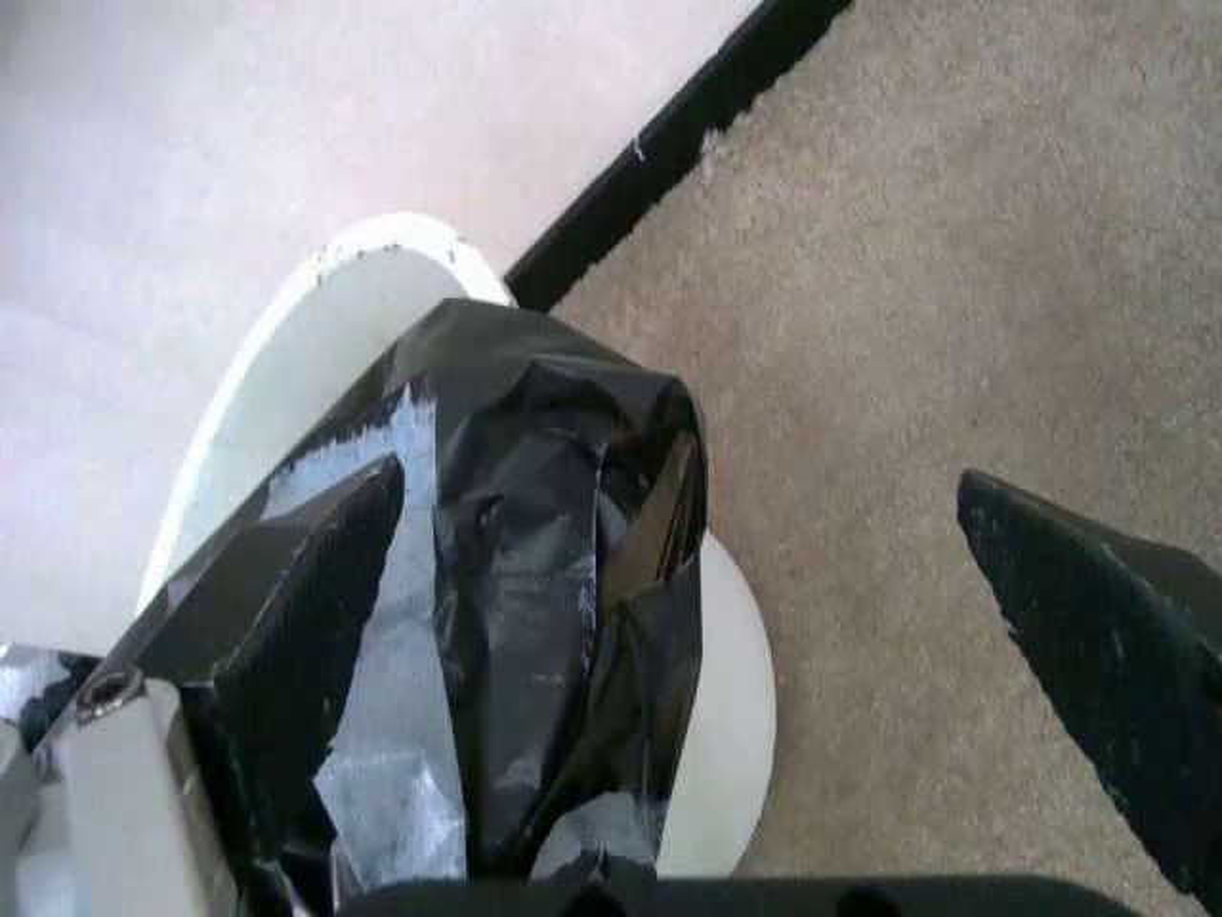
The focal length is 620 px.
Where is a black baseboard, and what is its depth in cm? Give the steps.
Pixel: (791, 37)
Edge pixels: (652, 121), (695, 163)
Size in pixels = sqrt((695 - 652)^2 + (163 - 121)^2) = 60 px
True size ≈ 4.6 cm
Depth = focal length * true size / size in pixels = 620 * 4.6 / 60 = 47.5 cm
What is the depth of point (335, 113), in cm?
42.3
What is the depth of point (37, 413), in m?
0.511
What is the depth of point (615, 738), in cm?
13.0
